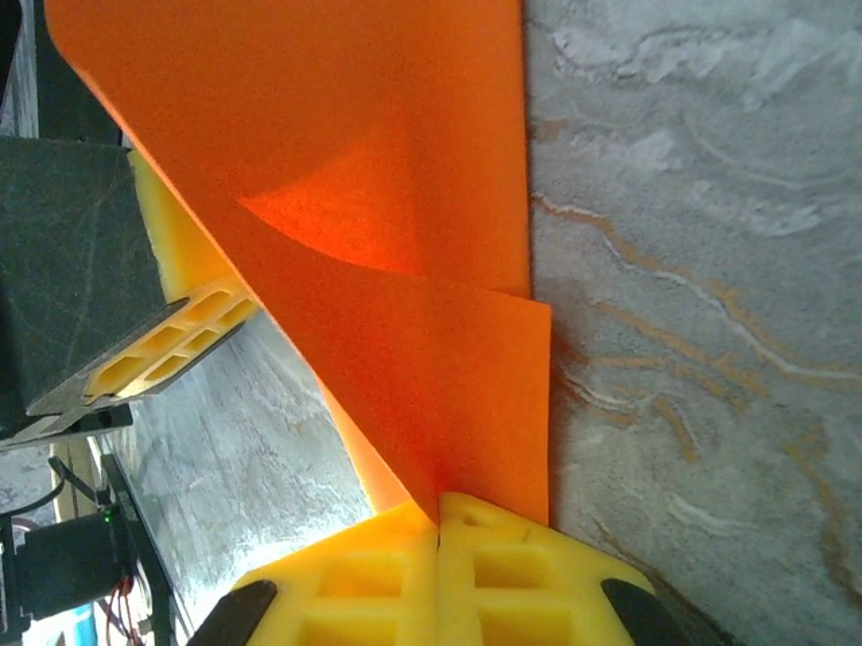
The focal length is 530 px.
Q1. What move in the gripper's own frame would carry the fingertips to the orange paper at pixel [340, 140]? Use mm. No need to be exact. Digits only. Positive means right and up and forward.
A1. (-17, 62, 25)

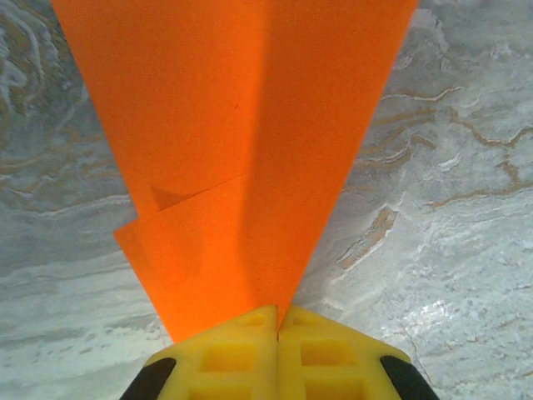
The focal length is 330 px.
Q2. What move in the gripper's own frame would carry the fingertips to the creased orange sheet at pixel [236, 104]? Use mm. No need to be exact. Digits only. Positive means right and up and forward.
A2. (-12, 55, 31)

